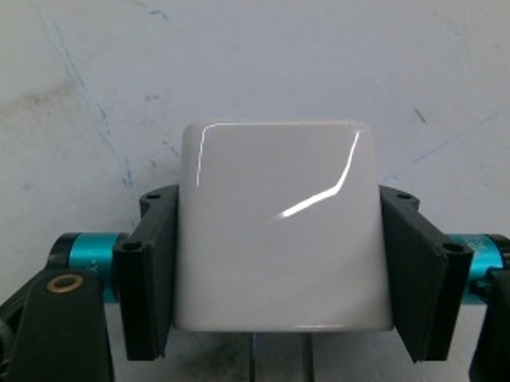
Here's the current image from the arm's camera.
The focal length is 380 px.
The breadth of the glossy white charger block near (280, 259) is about 4.0 cm.
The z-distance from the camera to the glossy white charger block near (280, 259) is 7.4 cm.
